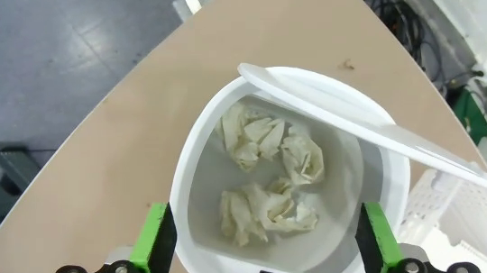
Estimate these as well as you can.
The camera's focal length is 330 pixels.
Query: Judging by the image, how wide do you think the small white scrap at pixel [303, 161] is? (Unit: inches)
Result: I'd estimate 1.4 in.
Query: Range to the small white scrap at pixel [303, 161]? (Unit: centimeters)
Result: Estimated at 28.4 cm.
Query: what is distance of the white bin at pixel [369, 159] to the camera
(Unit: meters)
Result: Around 0.220 m.
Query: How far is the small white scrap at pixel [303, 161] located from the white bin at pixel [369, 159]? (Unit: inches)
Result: It comes to 3.0 in.
